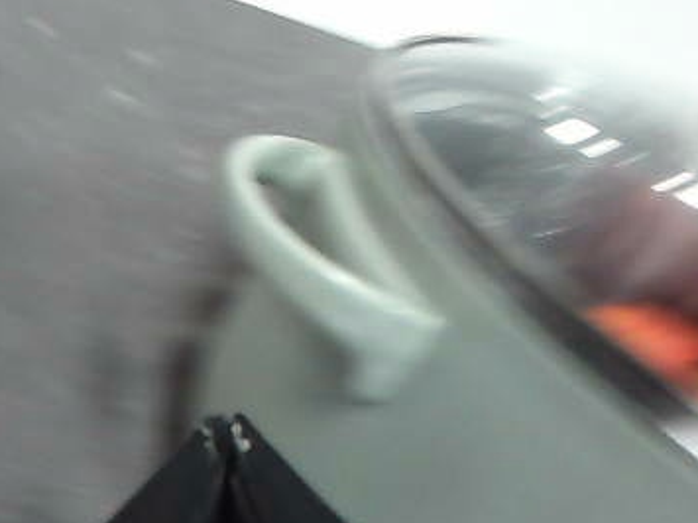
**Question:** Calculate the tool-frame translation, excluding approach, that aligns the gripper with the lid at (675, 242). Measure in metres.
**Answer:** right 0.145 and down 0.023

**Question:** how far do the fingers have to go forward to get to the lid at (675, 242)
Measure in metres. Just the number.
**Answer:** 0.159

